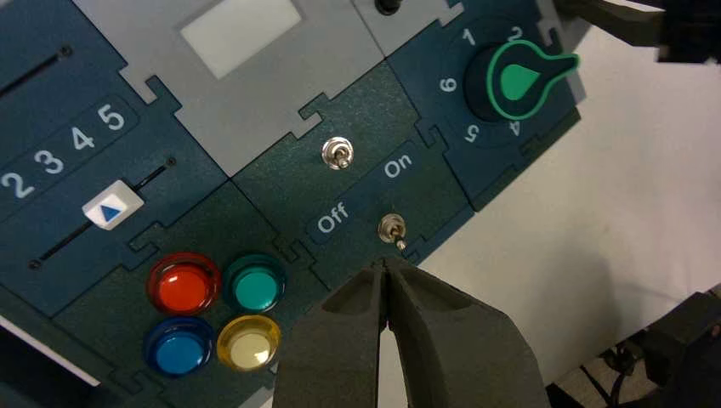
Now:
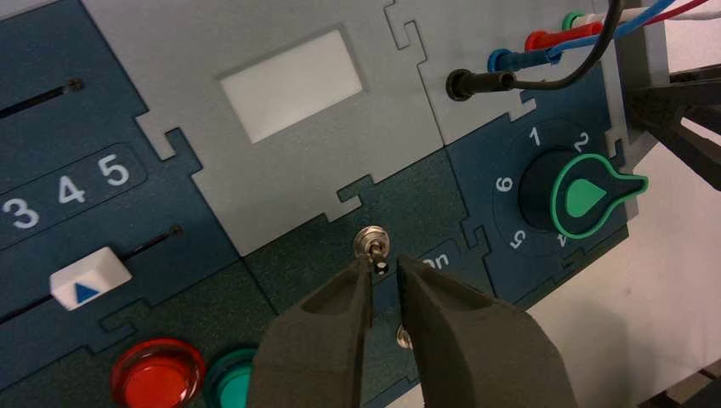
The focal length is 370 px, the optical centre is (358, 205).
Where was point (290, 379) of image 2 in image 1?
on the gripper
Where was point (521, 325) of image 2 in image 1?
on the gripper
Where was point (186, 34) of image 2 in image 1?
out of view
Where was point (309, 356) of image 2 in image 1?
on the gripper
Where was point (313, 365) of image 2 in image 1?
on the gripper
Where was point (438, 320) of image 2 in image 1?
on the gripper
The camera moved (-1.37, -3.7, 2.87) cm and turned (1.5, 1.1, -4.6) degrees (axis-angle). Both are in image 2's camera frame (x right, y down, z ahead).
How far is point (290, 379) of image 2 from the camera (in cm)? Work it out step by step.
Same point in image 1: it moves with the camera, so can't triangulate
Depth ≈ 6.9 cm
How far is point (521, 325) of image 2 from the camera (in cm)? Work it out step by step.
Same point in image 1: it moves with the camera, so can't triangulate
Depth ≈ 8.0 cm
